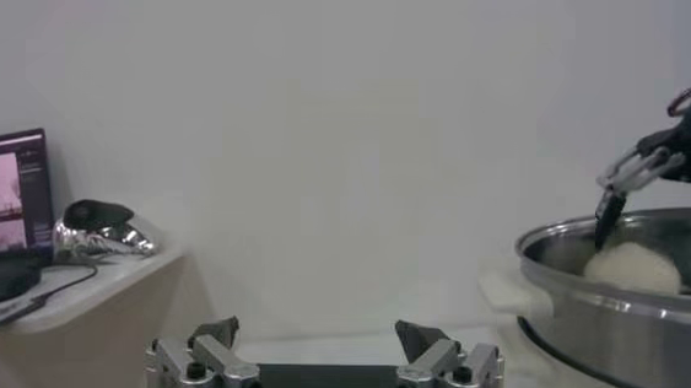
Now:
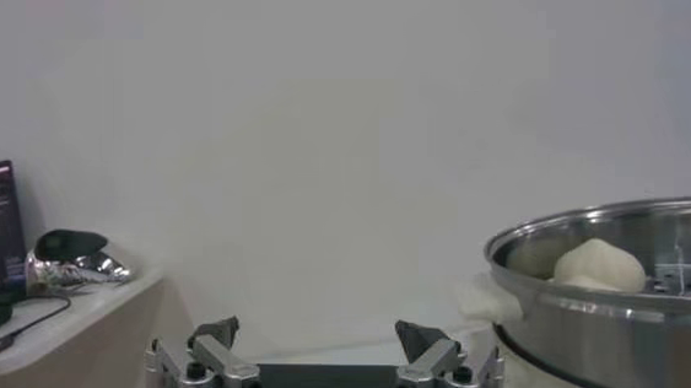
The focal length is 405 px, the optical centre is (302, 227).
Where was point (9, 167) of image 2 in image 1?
[42, 135]
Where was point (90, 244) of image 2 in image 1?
[116, 216]
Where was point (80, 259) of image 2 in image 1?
[106, 230]
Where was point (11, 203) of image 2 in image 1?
[42, 170]
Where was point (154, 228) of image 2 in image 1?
[178, 205]
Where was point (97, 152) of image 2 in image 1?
[128, 126]
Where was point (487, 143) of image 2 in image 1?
[519, 140]
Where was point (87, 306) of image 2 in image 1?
[112, 275]
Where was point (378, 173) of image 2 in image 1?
[405, 164]
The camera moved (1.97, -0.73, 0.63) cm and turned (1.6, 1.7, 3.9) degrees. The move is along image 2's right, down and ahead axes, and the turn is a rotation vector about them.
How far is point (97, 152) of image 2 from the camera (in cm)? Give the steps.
In image 1: (128, 126)
Lens distortion: small
Corrected for the turn = (128, 126) rotated by (-1.6, -1.7, -3.9) degrees = (109, 149)
Parallax in x = 109 - 97 = 12 px
Pixels from centre = 109 - 302 = -193 px
Depth = (focal length * move right - pixels from centre * move ahead) / parallax = (405 * 1.97 - (-193) * 0.63) / 12 = (797.85 - (-121.59)) / 12 = 919.44 / 12 = 76.6 cm
